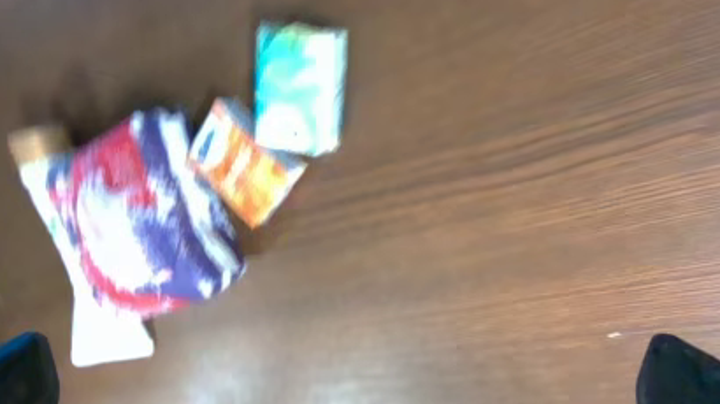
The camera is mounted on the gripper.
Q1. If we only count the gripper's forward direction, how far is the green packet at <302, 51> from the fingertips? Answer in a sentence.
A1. The forward offset of the green packet at <302, 51> from the gripper's fingertips along the tool axis is 10.4 in.

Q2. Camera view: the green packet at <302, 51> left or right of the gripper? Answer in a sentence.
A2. To bring the tool in line with the green packet at <302, 51>, nudge it left.

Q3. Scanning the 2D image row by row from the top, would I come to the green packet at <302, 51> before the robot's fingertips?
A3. Yes.

